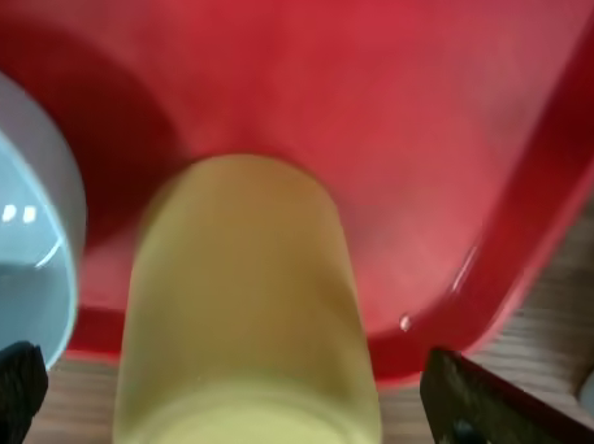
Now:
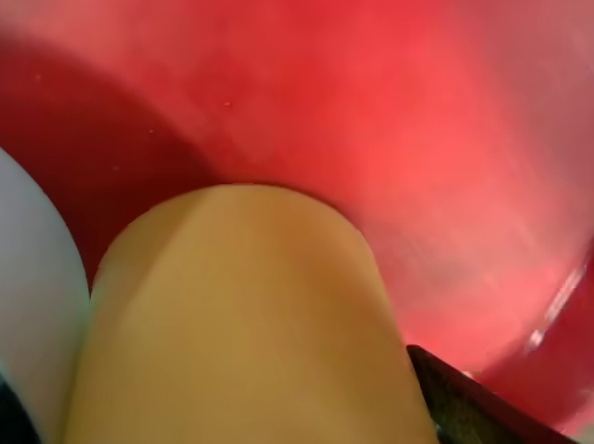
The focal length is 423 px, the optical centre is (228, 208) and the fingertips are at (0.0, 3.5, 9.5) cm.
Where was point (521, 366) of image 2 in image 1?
[439, 313]
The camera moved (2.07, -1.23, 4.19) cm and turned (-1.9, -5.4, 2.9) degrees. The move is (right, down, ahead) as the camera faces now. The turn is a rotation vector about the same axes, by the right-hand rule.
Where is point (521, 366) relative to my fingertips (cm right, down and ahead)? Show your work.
In image 1: (439, 313)
Lens distortion: small
With the camera's turn undone = (439, 313) rotated by (1.9, 5.4, -2.9) degrees = (495, 291)
Disparity in y = 291 − 366 = -75 px
Pixels from centre = 291 − 208 = 83 px
Depth = (focal length × move down − pixels from centre × move ahead) / disparity = (423 × (-1.23) − 83 × 4.19) / (-75) = (-520.29 − 347.77) / (-75) = -868.06 / (-75) = 11.6 cm
Right of the camera = (x − centre x) × depth / focal length = (521 − 228) × 11.6 / 423 = 8.0 cm
Down from the camera = (y − centre y) × depth / focal length = (366 − 208) × 11.6 / 423 = 4.3 cm
From the fingertips = (right, down, depth) − fingertips = (8.0, 4.3, 11.6) − (0.0, 3.5, 9.5) = (8.0, 0.8, 2.1) cm
Would closing now pinch that exact spot? no
